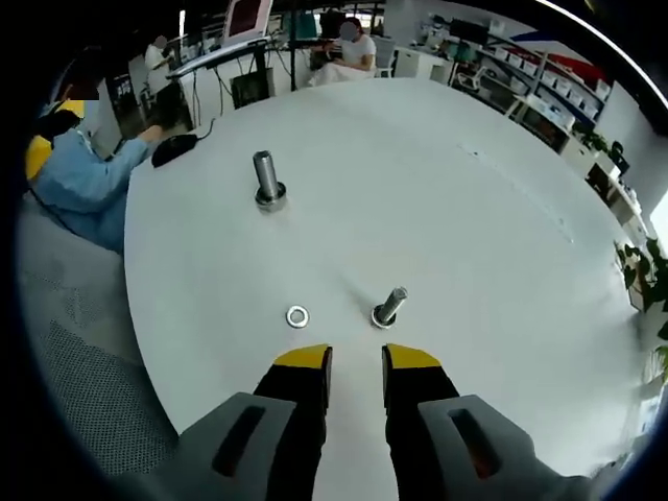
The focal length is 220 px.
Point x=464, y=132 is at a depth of 41.5 cm.
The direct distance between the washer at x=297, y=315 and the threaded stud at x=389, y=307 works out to 7.9 cm.
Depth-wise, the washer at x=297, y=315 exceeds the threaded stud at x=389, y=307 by 3.5 cm.
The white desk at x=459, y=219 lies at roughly 24.7 cm from the camera.
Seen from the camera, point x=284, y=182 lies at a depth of 26.4 cm.
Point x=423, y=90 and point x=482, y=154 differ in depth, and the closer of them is point x=482, y=154.
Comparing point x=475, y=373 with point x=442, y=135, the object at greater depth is point x=442, y=135.
